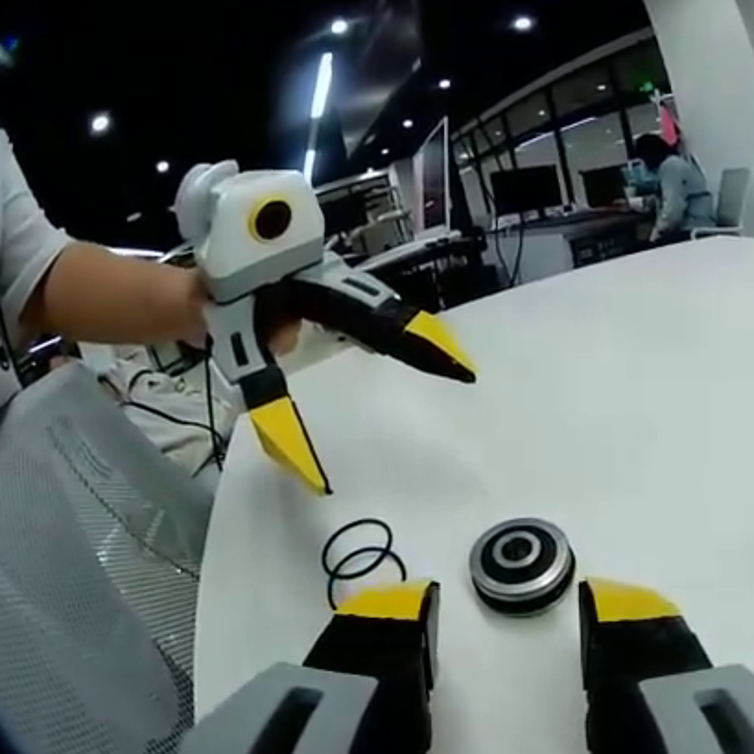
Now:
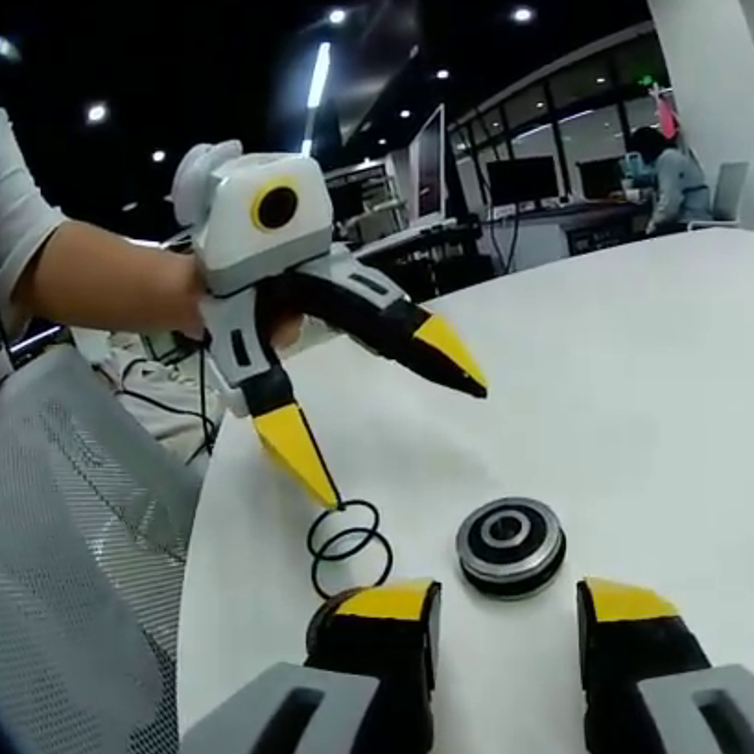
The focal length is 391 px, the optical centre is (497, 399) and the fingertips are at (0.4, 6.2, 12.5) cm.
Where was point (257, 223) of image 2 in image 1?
[254, 235]
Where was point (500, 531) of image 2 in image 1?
[511, 552]
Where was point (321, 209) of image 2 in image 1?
[314, 220]
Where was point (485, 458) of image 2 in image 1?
[490, 471]
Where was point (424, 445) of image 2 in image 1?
[433, 461]
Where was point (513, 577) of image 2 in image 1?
[523, 596]
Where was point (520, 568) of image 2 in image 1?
[531, 587]
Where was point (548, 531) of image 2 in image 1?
[558, 551]
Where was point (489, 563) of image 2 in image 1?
[501, 582]
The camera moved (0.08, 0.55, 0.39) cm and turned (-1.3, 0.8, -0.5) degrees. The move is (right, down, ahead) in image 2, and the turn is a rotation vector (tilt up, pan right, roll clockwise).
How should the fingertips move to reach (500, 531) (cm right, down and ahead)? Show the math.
In image 1: (511, 552)
Lens distortion: small
Corrected for the turn = (511, 552) rotated by (1.3, -0.8, 0.5) degrees = (504, 542)
Disparity in y = 542 − 531 = 11 px
Pixels from centre = 542 − 399 = 143 px
Depth = (focal length × move down − pixels from centre × move ahead) / disparity = (391 × 0.55 − 143 × 0.39) / 11 = (215.05 − 55.77) / 11 = 159.28 / 11 = 14.5 cm
Right of the camera ≈ 0.1 cm
Down from the camera ≈ 5.1 cm
Offset = (right, down, depth) − fingertips = (0.1, 5.1, 14.5) − (0.4, 6.2, 12.5) = (-0.3, -1.1, 2.0) cm
If I closed now, would that point be between the fingertips? no
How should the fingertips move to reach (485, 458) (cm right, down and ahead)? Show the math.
In image 1: (490, 471)
Lens distortion: small
Corrected for the turn = (490, 471) rotated by (1.3, -0.8, 0.5) degrees = (484, 462)
Disparity in y = 462 − 458 = 4 px, too small to triangulate
Estimated depth ≈ 22.2 cm
Right of the camera = (x − centre x) × depth / focal length = (485 − 497) × 22.2 / 391 = -0.7 cm
Down from the camera = (y − centre y) × depth / focal length = (458 − 399) × 22.2 / 391 = 3.3 cm
Offset = (right, down, depth) − fingertips = (-0.7, 3.3, 22.2) − (0.4, 6.2, 12.5) = (-1.1, -2.9, 9.7) cm
If I closed now, would that point be between the fingertips? no
